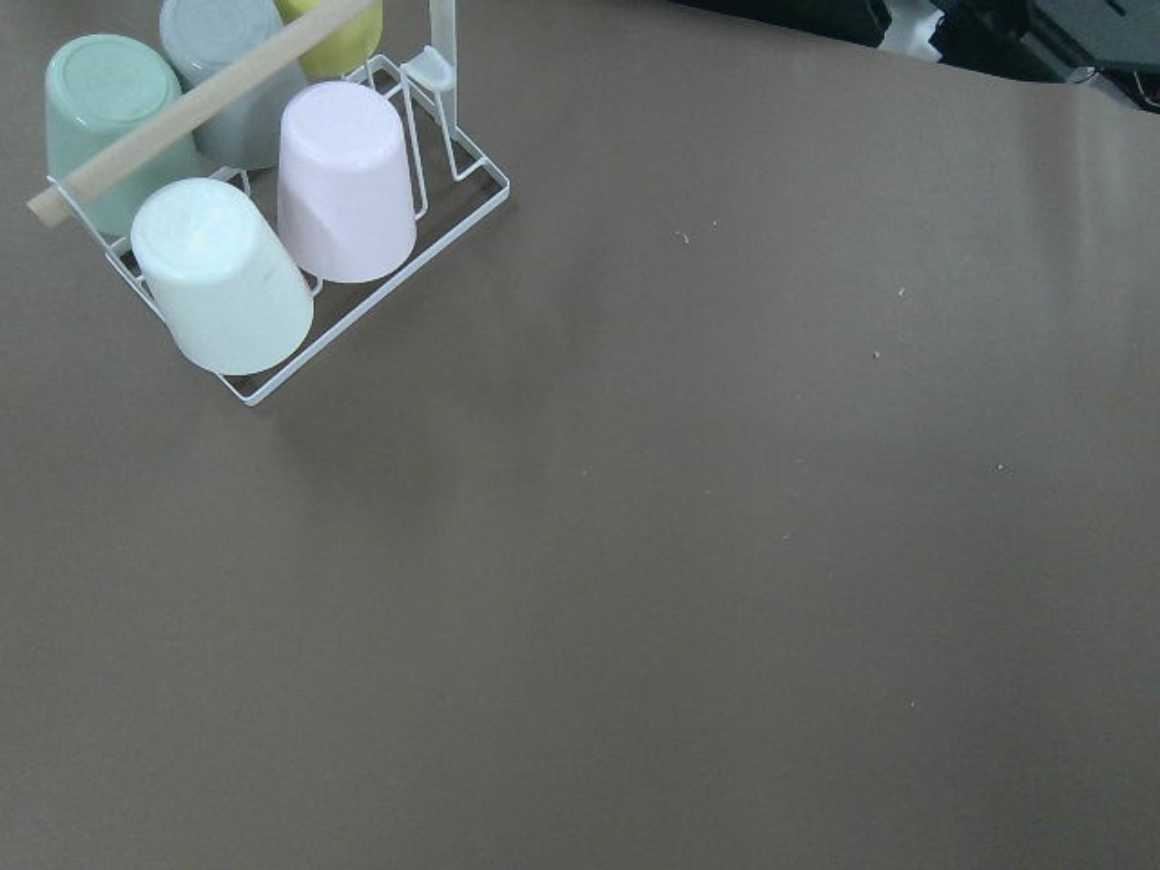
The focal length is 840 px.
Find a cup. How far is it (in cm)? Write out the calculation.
Pixel: (227, 289)
Endpoints: (172, 183), (270, 367)
Size in pixels = √((270 - 172)² + (367 - 183)²) = 208 px
True size ≈ 10.4 cm
Distance from the camera = focal length · true size / size in pixels = 840 · 10.4 / 208 = 42.0 cm
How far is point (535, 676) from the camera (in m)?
0.520
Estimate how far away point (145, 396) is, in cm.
52.3
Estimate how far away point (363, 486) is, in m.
0.531
